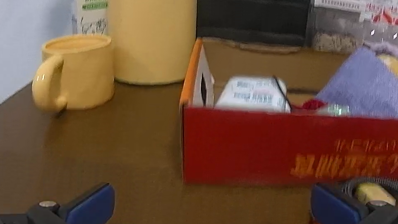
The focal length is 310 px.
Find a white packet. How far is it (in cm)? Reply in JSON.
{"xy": [251, 92], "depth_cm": 28.0}
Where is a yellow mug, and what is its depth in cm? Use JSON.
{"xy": [76, 72], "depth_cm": 33.4}
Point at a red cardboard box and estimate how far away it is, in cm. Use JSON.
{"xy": [331, 151], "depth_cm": 22.5}
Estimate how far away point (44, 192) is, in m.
0.215
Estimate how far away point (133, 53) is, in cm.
41.7
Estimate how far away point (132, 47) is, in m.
0.415
